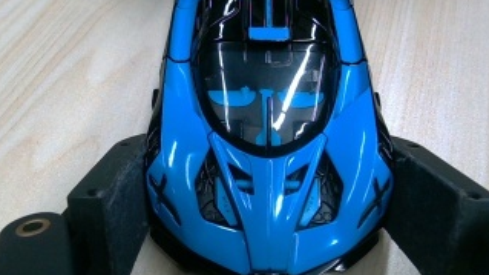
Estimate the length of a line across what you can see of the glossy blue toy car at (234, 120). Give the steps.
Physical size ≈ 5.9 cm
Edges: (152, 120), (382, 120)
Size in the image = 382 − 152 = 230 px
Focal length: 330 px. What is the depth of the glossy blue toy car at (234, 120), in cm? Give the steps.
Distance = focal length × physical size / size in the image = 330 × 5.9 / 230 = 8.5 cm
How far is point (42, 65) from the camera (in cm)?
13.3
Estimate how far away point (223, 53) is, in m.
0.09
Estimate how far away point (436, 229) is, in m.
0.07
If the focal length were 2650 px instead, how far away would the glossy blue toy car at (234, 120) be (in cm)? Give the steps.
Distance = focal length × physical size / size in the image = 2650 × 5.9 / 230 = 68.0 cm
